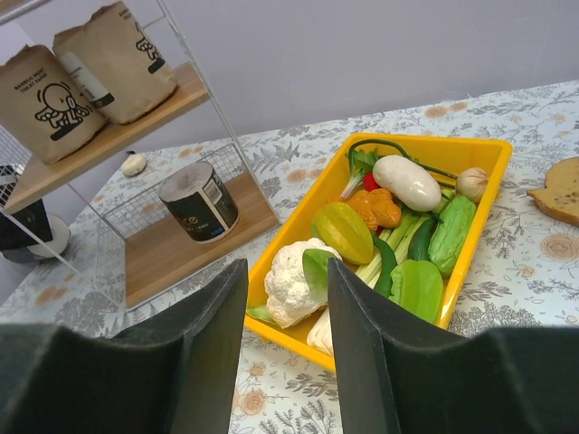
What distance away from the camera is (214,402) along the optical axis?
86mm

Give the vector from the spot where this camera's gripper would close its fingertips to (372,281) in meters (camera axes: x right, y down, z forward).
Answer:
(0.101, 0.054, 0.279)

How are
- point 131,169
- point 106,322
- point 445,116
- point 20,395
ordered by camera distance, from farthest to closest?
1. point 131,169
2. point 445,116
3. point 106,322
4. point 20,395

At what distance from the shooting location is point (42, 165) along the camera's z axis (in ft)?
1.609

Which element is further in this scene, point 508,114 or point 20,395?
point 508,114

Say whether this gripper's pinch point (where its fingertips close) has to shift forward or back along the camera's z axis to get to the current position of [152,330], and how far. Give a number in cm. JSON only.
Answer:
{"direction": "back", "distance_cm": 7.6}

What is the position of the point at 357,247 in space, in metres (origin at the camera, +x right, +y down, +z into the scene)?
(0.085, 0.033, 0.447)

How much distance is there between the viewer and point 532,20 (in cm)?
57.4

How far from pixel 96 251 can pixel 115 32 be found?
501 millimetres

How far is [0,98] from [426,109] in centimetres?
66.7

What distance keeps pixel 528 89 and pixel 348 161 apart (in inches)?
13.91

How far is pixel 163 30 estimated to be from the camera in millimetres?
769

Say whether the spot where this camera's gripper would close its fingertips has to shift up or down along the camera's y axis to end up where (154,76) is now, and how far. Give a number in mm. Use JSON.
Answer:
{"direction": "up", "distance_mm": 201}

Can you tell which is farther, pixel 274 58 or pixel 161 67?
pixel 274 58

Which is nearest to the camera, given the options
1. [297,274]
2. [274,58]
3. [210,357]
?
[210,357]

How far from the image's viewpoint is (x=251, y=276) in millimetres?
467

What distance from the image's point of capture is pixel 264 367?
440mm

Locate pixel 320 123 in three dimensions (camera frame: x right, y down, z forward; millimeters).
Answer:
(69, -218, 794)

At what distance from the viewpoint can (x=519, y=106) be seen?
602 millimetres

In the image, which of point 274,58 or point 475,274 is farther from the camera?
point 274,58

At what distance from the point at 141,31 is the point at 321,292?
0.385 meters

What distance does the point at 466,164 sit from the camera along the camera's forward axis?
51.4cm

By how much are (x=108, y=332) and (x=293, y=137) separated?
523 mm

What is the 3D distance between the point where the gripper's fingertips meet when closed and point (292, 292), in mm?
262

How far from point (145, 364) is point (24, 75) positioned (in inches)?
19.62

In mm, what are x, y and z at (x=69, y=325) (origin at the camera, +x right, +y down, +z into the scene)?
(-390, 186, 622)

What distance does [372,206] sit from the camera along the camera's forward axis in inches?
19.53
